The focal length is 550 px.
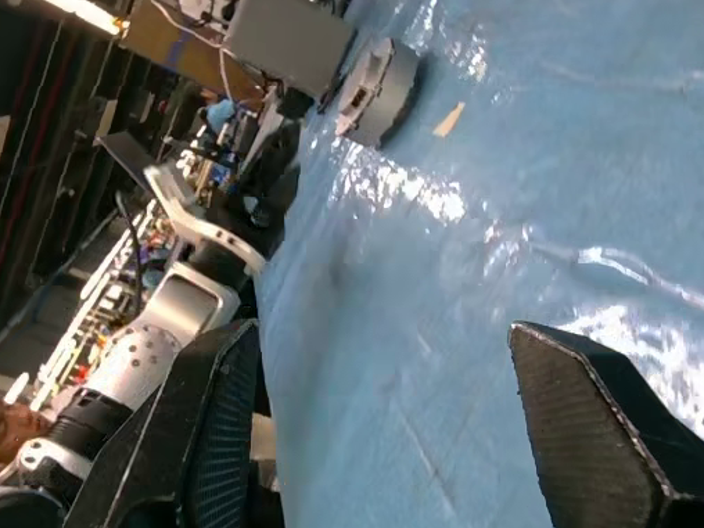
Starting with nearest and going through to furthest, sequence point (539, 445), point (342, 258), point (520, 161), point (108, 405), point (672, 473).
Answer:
point (672, 473), point (539, 445), point (520, 161), point (108, 405), point (342, 258)

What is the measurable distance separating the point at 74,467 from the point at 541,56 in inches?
14.89

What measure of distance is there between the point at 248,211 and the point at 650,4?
30.0 centimetres

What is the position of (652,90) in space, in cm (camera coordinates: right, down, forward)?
(11.8, -6.8, 22.7)

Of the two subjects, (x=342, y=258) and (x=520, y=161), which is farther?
(x=342, y=258)

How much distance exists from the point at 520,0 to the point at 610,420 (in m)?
0.37

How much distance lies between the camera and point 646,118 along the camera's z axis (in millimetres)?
222

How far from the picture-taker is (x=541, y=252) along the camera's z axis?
0.799 ft

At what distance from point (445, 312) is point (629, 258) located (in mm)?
107

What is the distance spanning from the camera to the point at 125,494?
59 millimetres

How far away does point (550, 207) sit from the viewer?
0.25m

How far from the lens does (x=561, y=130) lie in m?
0.27

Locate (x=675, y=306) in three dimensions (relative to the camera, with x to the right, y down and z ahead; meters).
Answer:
(0.099, 0.013, 0.174)

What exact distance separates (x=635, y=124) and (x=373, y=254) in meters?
0.22

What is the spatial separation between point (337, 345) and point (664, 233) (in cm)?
25.5

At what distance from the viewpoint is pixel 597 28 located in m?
0.28

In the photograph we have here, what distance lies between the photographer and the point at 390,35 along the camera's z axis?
66.4 centimetres

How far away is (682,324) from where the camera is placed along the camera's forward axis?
0.554ft

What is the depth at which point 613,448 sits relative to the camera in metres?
0.07

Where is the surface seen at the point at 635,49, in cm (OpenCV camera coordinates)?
(12.2, -9.2, 24.7)

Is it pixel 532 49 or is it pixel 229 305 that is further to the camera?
pixel 229 305

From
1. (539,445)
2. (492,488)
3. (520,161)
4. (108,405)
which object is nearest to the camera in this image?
(539,445)
